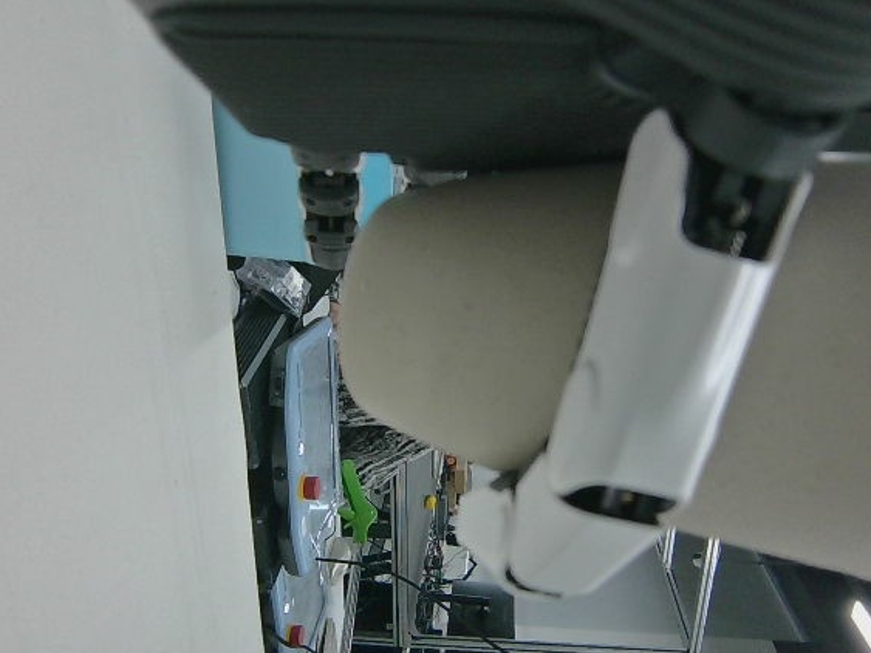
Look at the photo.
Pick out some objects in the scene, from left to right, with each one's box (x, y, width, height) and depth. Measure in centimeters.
light blue panel: [213, 101, 180, 161], 64.0 cm
clear plastic bag: [237, 258, 74, 59], 92.2 cm
red emergency stop button: [286, 625, 19, 23], 107.5 cm
red emergency stop button: [300, 475, 22, 25], 85.6 cm
beige cushion: [340, 167, 280, 302], 10.5 cm

